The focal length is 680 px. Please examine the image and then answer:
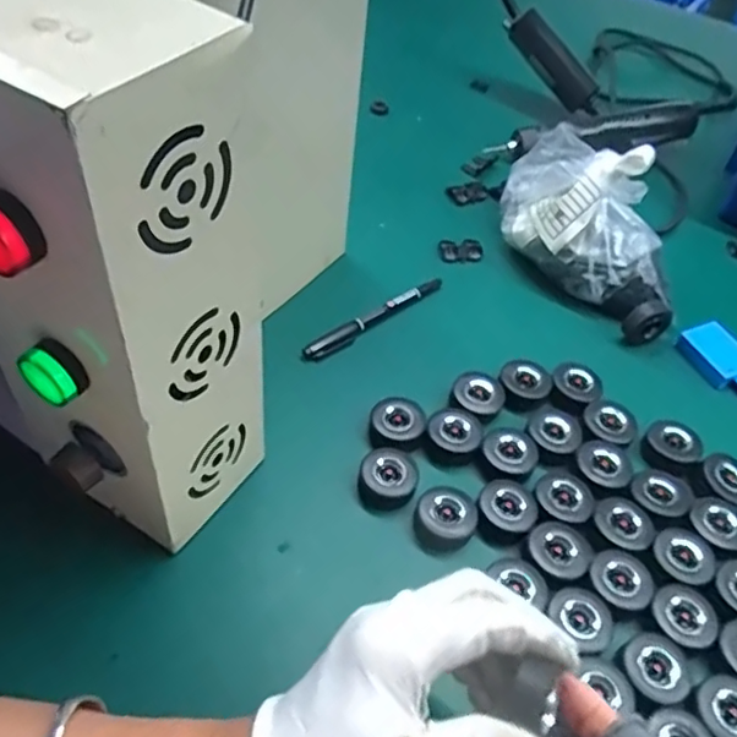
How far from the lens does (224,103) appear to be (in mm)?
244

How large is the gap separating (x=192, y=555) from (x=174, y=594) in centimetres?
2.4

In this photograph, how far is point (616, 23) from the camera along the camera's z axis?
0.891 meters

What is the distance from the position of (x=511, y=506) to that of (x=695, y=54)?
73.8 centimetres

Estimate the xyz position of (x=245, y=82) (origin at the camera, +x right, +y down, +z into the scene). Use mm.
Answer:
(-44, -103, 247)

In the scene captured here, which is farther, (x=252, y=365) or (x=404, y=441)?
(x=404, y=441)

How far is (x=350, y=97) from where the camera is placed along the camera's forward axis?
0.462 meters

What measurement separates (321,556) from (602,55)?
2.466ft

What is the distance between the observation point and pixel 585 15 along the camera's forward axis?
887 millimetres

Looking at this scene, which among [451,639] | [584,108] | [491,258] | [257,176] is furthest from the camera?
[584,108]

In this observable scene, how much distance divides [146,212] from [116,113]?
4.0 centimetres

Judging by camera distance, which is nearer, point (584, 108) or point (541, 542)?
point (541, 542)

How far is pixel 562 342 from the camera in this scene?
21.71 inches

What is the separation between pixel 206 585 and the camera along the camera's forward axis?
1.281 ft

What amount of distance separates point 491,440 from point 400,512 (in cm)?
7.9

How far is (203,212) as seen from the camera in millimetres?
266

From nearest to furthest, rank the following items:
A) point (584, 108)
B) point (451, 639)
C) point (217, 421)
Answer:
point (451, 639)
point (217, 421)
point (584, 108)

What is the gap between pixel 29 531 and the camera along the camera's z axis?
39.8 cm

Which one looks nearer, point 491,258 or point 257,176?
point 257,176

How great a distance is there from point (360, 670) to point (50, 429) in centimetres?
19.8

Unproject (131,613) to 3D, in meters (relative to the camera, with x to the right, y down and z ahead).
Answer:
(-0.132, 0.137, 0.382)

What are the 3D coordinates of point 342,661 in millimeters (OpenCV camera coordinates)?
(-11, 119, 277)

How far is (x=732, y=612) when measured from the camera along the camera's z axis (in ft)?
1.291
